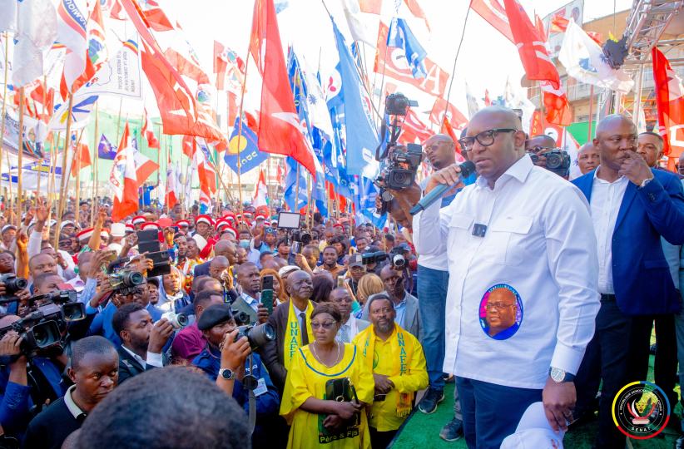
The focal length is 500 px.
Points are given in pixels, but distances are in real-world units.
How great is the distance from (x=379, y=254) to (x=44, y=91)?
8.23 meters

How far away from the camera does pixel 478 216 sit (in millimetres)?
2203

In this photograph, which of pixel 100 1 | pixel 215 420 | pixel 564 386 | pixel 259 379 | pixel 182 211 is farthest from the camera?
pixel 182 211

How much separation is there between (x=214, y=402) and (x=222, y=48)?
40.0ft

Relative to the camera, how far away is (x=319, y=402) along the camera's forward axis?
333 cm

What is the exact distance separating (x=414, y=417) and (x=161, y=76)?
6200 mm

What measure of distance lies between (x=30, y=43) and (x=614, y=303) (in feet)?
21.0

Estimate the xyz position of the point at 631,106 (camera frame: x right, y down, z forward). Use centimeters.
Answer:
(880, -357, 1526)

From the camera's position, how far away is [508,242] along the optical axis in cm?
202

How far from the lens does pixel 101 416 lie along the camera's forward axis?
2.46 feet

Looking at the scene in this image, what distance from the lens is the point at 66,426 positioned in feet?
7.95

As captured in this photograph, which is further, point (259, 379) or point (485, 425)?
point (259, 379)

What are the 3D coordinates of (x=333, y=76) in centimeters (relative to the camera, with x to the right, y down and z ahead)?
(-17, -291, 989)

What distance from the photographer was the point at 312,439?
3354mm

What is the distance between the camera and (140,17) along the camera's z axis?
6.84 m

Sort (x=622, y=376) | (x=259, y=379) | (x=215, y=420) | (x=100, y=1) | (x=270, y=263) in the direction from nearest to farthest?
(x=215, y=420) → (x=622, y=376) → (x=259, y=379) → (x=270, y=263) → (x=100, y=1)

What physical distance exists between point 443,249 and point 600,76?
6778 mm

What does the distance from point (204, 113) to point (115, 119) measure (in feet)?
130

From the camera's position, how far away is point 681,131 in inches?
324

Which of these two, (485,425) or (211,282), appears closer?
(485,425)

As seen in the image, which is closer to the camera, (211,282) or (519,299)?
(519,299)

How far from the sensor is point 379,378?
3.69 meters

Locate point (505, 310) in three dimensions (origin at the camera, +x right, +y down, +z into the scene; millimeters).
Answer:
(652, 344, 2006)
